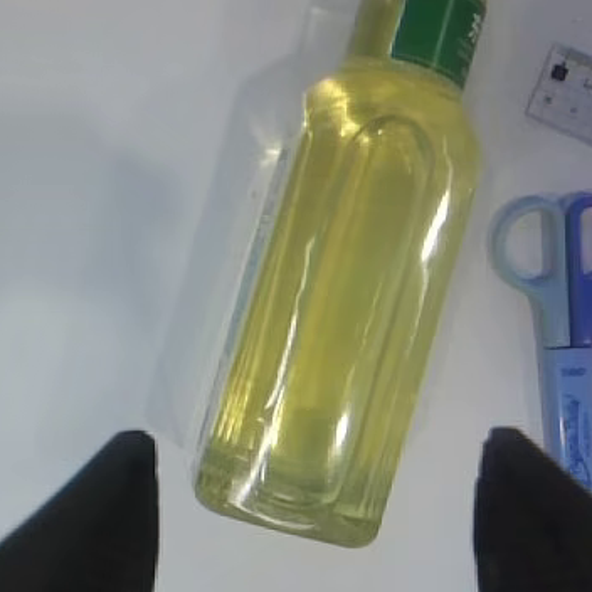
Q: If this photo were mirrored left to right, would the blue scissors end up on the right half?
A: no
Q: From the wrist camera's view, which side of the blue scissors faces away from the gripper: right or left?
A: right
